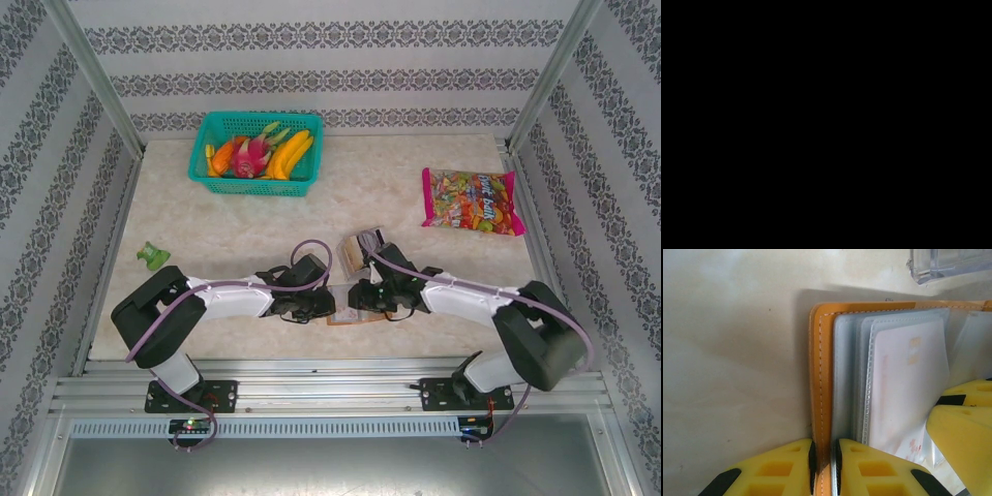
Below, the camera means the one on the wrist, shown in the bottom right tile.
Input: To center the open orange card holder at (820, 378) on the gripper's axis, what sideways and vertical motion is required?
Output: 2 mm left; 37 mm up
